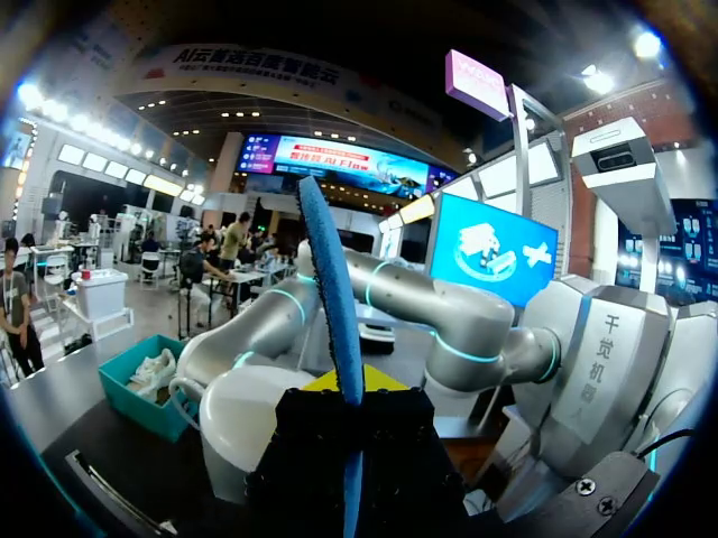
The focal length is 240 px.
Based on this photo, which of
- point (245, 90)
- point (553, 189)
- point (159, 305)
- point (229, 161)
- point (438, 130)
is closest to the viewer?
point (553, 189)

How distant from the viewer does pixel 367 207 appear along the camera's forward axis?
20.572 ft

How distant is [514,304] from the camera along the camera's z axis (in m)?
1.457

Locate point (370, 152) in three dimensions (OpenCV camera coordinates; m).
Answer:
(0.358, -3.217, 5.697)

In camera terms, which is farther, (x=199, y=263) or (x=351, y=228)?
(x=351, y=228)

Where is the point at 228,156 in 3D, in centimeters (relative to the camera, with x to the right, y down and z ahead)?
(-359.3, -329.9, 531.8)

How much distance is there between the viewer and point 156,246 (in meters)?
3.522

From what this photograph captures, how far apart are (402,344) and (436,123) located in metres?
4.749

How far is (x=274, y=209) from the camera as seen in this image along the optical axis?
5.916 m

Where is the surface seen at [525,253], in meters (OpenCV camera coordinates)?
(1.230, -0.152, 1.417)

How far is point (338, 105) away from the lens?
12.909 feet

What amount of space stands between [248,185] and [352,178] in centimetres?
291.5

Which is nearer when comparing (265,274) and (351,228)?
(265,274)

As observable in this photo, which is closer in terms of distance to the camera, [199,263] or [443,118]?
[199,263]

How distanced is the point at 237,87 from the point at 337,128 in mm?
2680

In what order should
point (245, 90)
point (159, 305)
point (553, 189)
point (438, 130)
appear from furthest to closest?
point (438, 130) > point (245, 90) > point (159, 305) > point (553, 189)

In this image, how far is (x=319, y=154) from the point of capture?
5.641 metres

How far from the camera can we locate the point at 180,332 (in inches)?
88.05

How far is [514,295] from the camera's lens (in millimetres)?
1451

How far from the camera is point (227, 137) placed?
16.882ft

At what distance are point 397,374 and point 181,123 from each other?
26.524ft

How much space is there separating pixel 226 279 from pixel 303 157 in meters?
4.284

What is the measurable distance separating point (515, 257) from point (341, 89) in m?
4.720
